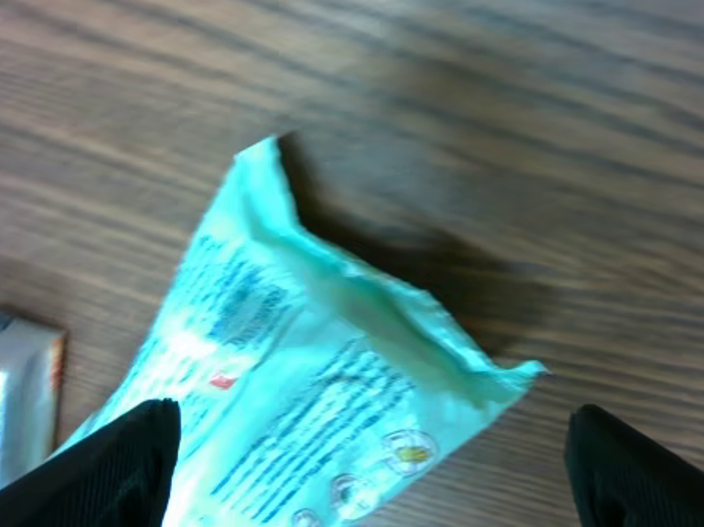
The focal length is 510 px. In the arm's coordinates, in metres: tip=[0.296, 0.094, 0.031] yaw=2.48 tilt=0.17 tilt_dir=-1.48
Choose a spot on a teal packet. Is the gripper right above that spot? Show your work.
Teal packet: pixel (328, 378)
Where the gripper would land: (381, 387)
Error right in the image ≈ -0.012 m
Error up in the image ≈ 0.002 m
Image right, in the arm's axes = (cos(yaw), sin(yaw)) = (cos(2.48), sin(2.48)) = (-0.789, 0.614)
Image up, in the arm's axes = (-sin(yaw), cos(yaw)) = (-0.614, -0.789)
Move = error right × image right + error up × image up = -0.012 × (-0.789, 0.614) + 0.002 × (-0.614, -0.789) = (0.008, -0.009) m
Target = tip + move = (0.296, 0.094) + (0.008, -0.009) = (0.304, 0.085) m
Distance to move = √(0.008² + (-0.009)²) = 0.012 m
Lined up (within 0.02 m)? 0.012 < 0.02, so yes
